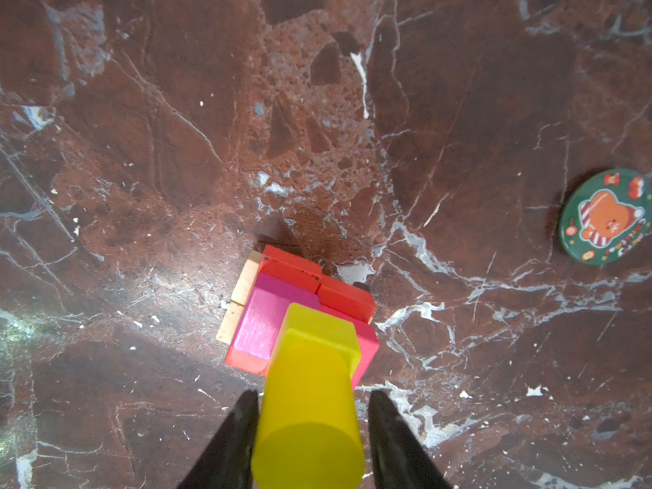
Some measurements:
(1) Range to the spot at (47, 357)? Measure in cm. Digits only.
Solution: 15.9
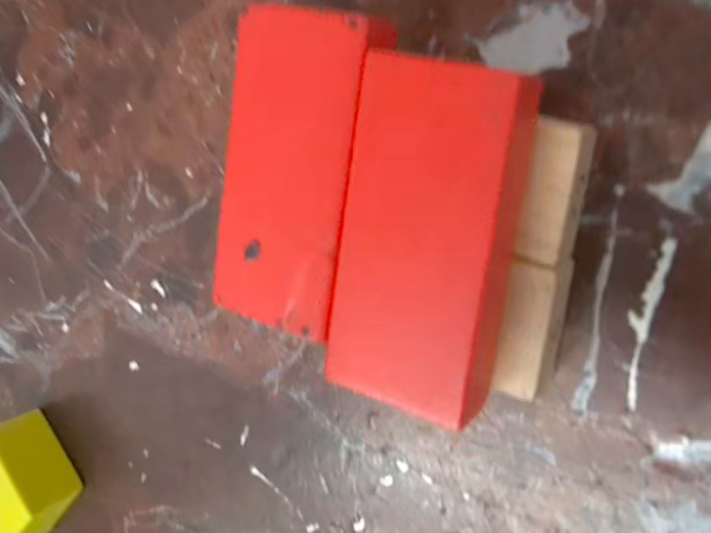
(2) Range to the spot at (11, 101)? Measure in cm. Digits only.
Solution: 22.0
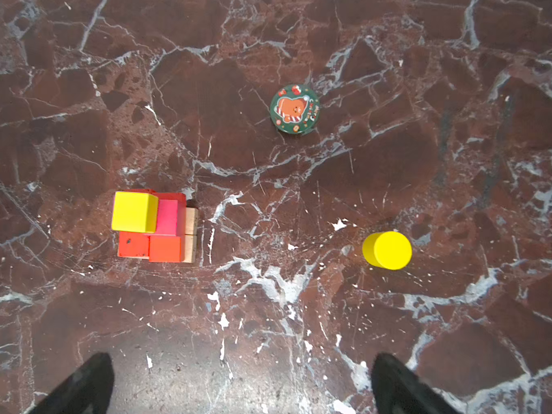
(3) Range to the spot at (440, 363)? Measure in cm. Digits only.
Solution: 26.8
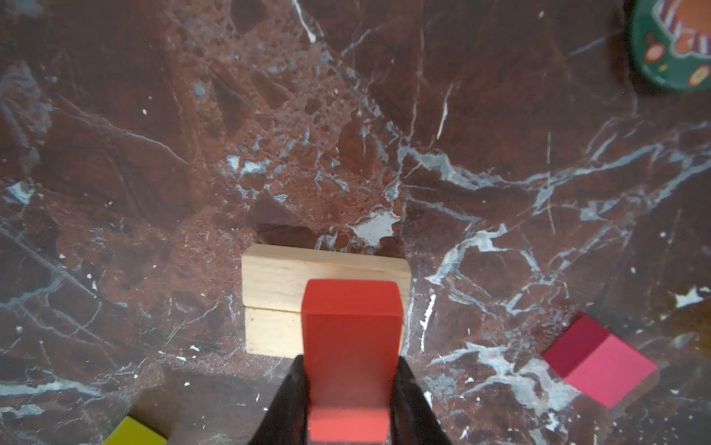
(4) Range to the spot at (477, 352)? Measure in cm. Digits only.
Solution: 13.5
